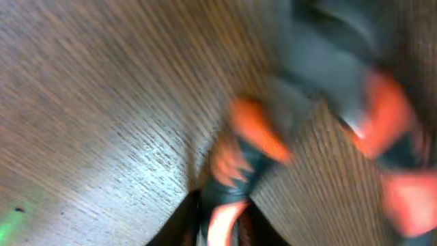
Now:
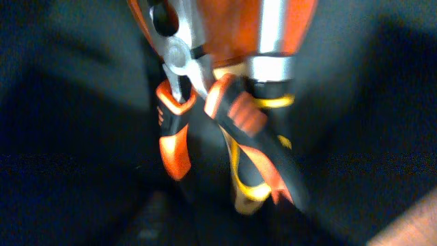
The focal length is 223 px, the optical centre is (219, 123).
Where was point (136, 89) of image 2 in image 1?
out of view
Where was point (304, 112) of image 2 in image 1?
out of view
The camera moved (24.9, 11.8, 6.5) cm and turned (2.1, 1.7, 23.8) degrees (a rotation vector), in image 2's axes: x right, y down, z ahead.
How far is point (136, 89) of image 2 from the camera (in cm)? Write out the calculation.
Match in image 1: out of view, so can't triangulate
Estimated depth ≈ 13.1 cm
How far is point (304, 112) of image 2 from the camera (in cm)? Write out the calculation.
Match in image 1: out of view, so can't triangulate
Estimated depth ≈ 17.5 cm
